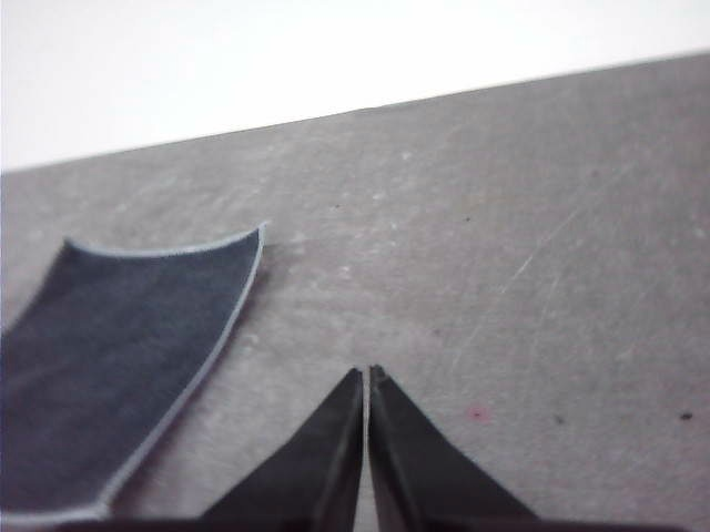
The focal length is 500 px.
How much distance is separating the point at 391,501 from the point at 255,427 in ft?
0.68

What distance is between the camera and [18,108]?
82.0 cm

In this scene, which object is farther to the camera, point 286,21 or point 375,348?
point 286,21

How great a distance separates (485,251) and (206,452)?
22.3 cm

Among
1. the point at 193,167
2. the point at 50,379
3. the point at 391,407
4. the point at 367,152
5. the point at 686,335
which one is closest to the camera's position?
the point at 391,407

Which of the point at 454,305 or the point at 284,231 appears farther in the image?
the point at 284,231

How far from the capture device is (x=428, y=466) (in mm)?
79

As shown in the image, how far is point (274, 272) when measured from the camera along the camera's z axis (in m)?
0.41

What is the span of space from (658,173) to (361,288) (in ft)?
0.82

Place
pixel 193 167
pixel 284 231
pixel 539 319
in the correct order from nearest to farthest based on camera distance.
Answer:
pixel 539 319 < pixel 284 231 < pixel 193 167

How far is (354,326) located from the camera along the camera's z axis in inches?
12.86

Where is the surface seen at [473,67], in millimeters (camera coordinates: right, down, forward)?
(142, -260, 661)

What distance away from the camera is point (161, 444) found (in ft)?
0.92

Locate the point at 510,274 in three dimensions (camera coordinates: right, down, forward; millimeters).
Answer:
(97, 6, 333)

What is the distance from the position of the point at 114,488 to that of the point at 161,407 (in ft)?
0.20

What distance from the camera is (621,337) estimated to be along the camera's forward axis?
268mm

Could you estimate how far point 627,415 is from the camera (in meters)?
0.23

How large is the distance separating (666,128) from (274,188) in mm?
384

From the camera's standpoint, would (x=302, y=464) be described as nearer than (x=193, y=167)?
Yes

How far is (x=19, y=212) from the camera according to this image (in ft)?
2.25

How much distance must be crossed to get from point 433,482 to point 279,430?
211 millimetres

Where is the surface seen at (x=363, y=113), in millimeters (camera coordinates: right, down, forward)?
(-2, -210, 697)

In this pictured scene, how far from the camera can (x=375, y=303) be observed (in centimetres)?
34.2
